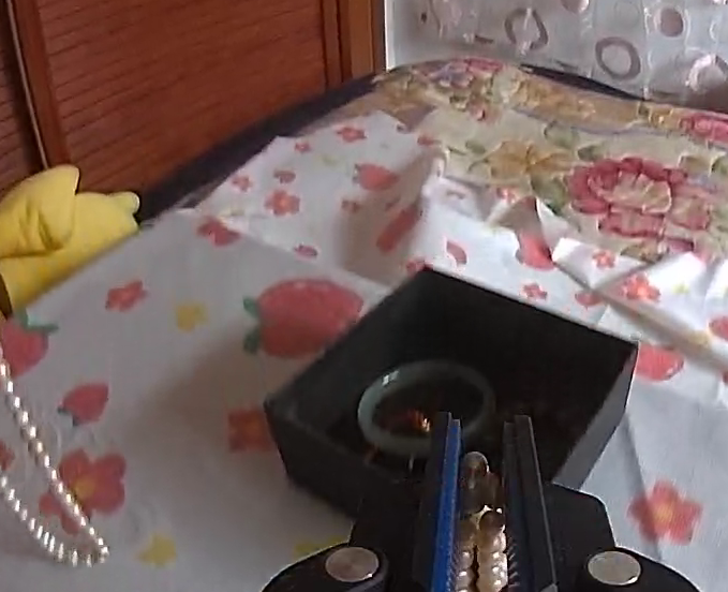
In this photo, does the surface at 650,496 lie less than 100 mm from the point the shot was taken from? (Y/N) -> N.
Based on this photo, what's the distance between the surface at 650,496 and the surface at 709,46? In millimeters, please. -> 1921
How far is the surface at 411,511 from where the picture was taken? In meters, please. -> 0.093
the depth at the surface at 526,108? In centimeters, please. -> 132.9
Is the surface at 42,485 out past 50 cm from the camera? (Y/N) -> N.
